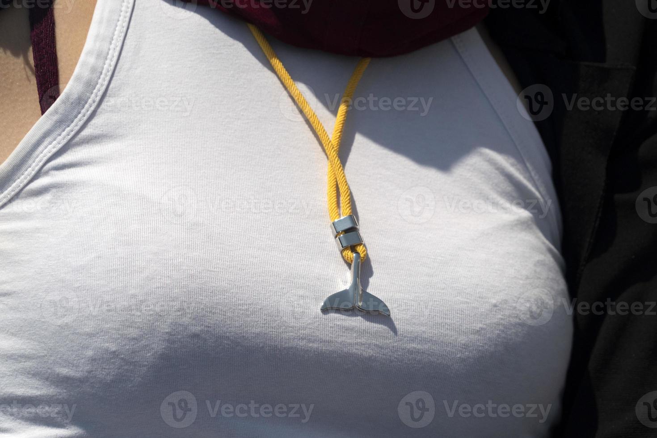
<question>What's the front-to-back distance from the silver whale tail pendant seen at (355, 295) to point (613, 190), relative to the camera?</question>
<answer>0.057 meters.</answer>
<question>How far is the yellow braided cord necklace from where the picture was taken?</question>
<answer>0.402 meters.</answer>
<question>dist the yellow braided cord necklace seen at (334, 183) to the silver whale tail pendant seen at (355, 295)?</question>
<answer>0.056 meters.</answer>
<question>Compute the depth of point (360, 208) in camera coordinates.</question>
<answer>0.402 meters.</answer>
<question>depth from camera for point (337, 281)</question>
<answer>0.383 meters.</answer>
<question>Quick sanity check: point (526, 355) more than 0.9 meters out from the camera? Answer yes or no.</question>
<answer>No.</answer>
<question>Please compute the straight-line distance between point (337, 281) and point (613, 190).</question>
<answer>0.153 meters.</answer>
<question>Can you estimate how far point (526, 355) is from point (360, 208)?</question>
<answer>0.100 meters.</answer>
